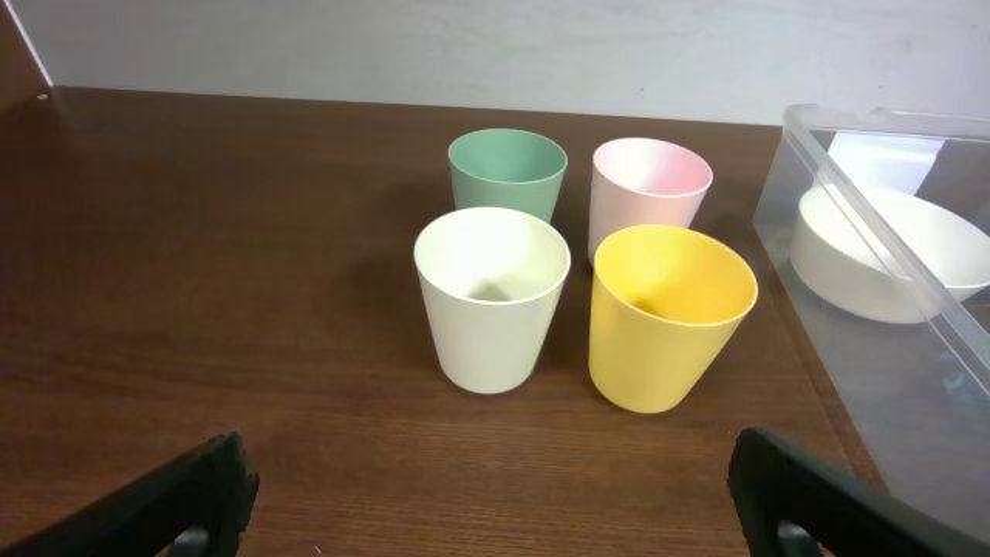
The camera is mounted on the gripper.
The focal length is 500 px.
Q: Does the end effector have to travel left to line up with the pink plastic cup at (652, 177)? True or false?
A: False
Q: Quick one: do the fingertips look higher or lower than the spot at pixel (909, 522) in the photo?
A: In the photo, the fingertips appear higher than the spot at pixel (909, 522).
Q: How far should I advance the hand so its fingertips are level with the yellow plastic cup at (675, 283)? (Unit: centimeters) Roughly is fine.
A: Roughly 19 centimeters ahead of the tips.
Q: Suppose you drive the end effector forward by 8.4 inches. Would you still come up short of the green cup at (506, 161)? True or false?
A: True
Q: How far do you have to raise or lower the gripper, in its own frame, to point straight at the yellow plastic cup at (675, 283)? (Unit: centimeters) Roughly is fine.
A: Shift 6 centimeters down.
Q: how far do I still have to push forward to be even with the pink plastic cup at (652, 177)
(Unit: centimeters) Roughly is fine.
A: That'd be 29 centimeters.
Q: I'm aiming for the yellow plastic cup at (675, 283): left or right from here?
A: Right!
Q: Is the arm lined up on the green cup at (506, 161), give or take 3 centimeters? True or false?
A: True
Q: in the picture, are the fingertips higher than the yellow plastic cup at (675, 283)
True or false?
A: False.
